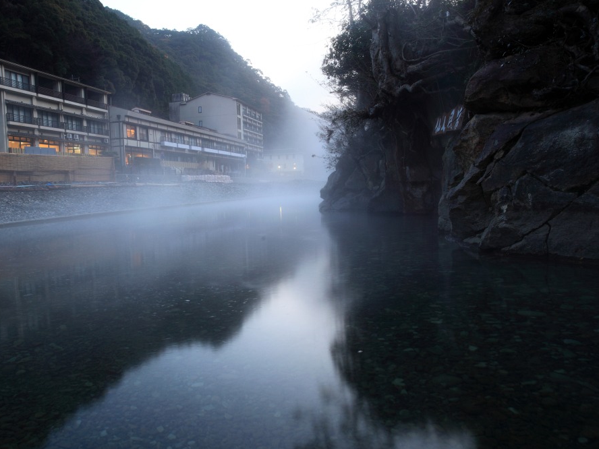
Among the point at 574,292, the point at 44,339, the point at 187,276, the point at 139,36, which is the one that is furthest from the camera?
the point at 139,36

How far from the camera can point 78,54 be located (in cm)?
5510

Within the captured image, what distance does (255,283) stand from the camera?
8.52 meters

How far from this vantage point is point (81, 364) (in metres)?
4.51

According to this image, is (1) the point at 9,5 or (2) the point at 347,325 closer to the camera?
(2) the point at 347,325

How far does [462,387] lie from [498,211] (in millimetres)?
7697

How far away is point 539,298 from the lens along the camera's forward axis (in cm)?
688

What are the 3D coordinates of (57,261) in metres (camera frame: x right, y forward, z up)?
(-6.25, 10.82, -0.95)

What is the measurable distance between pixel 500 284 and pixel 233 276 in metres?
4.94

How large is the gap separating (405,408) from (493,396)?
77 cm

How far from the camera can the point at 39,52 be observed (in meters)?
48.7

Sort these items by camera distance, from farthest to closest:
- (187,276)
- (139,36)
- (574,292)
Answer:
1. (139,36)
2. (187,276)
3. (574,292)

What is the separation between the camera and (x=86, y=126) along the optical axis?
158 ft

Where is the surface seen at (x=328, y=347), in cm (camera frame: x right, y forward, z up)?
(33, 514, -142)

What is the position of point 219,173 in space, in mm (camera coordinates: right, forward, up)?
(-11941, 64540, 7526)

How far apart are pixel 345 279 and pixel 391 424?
18.0 ft

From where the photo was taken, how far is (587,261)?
9.05 meters

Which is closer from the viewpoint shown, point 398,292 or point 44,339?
point 44,339

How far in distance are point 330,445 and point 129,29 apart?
272 feet

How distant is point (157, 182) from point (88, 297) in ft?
115

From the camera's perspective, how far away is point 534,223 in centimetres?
999

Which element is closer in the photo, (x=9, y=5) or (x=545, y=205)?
(x=545, y=205)

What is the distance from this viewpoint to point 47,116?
144 feet
